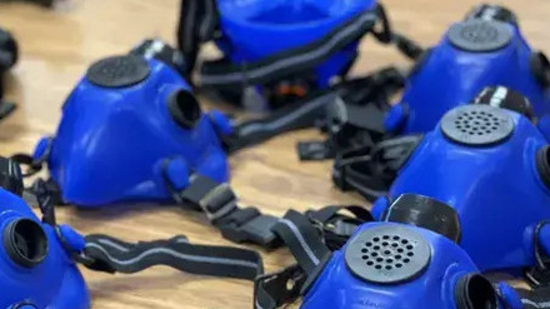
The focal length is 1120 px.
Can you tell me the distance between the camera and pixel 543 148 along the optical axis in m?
0.91

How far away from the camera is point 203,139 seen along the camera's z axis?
1.07 m

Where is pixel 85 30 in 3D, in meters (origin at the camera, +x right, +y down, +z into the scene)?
(-0.23, -0.15, 1.37)

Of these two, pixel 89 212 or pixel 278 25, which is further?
pixel 278 25

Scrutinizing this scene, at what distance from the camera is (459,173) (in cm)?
89

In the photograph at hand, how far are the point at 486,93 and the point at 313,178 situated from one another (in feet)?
0.62

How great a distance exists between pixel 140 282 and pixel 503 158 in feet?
1.03

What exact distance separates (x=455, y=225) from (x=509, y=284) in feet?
0.37

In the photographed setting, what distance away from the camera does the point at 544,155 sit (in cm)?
91

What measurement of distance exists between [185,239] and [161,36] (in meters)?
0.44

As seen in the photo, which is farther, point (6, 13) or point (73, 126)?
point (6, 13)

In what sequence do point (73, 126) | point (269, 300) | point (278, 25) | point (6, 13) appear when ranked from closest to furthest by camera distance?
point (269, 300)
point (73, 126)
point (278, 25)
point (6, 13)

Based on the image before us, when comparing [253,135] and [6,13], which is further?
[6,13]

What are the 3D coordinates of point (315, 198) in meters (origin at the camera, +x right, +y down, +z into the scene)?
(0.04, 0.04, 1.05)

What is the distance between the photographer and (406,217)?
0.81 metres

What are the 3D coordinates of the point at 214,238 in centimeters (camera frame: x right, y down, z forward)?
(-5, 7, 100)

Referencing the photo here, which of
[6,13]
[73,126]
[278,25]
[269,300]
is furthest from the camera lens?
[6,13]

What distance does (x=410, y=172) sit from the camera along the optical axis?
924 mm

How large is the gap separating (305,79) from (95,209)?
0.94 ft

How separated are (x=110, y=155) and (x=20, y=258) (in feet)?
0.63

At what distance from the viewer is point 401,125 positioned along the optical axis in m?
1.09

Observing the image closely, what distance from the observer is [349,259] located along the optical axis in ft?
2.53

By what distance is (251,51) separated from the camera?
3.97ft
